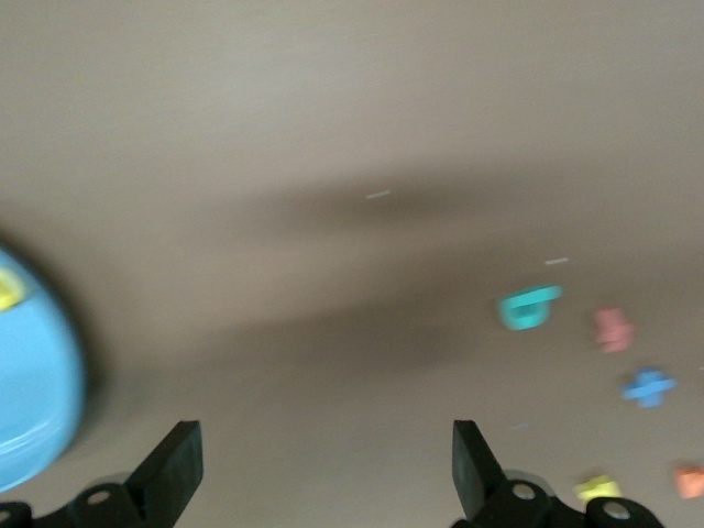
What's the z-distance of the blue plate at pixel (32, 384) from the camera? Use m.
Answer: Its depth is about 0.271 m.
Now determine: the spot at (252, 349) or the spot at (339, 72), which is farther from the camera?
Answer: That would be the spot at (252, 349).
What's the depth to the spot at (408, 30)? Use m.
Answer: It's 0.232 m away.
